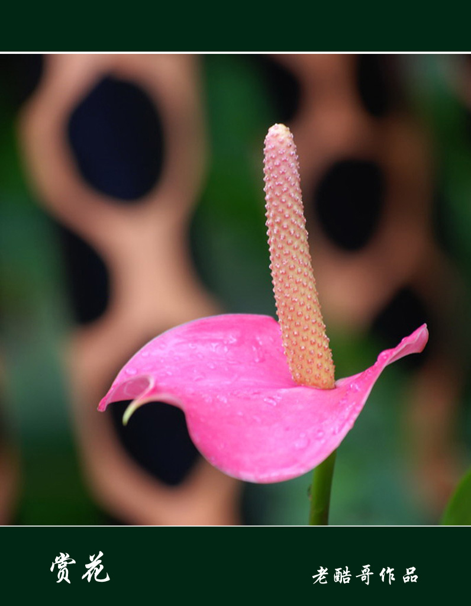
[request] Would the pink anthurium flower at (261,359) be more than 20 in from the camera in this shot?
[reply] no
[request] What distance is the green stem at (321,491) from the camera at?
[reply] The camera is 24.0 cm from the green stem at (321,491).
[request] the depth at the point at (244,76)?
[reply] 36.9 cm.
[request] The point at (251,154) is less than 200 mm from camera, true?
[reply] no
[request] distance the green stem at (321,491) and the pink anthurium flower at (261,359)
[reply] About 3.7 cm, straight-line.
